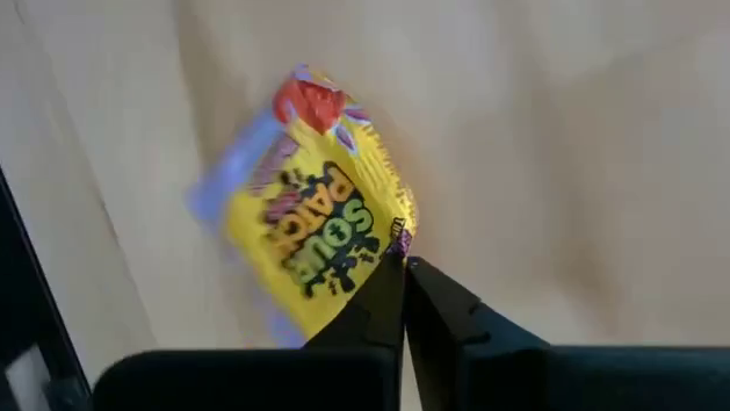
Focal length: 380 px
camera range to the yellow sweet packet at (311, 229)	0.124 meters
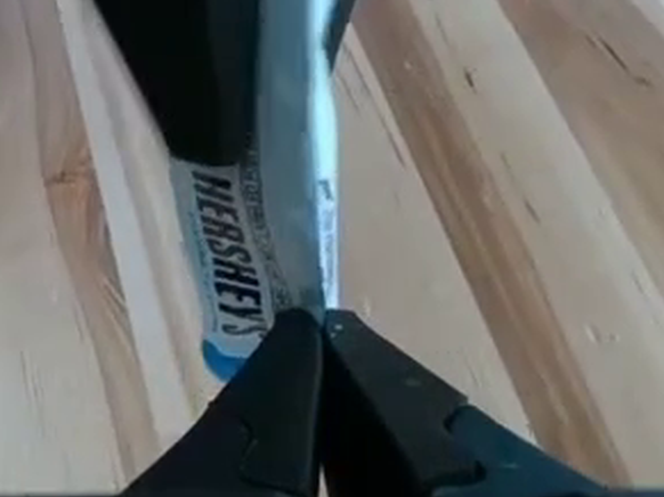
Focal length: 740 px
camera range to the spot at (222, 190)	0.108 meters
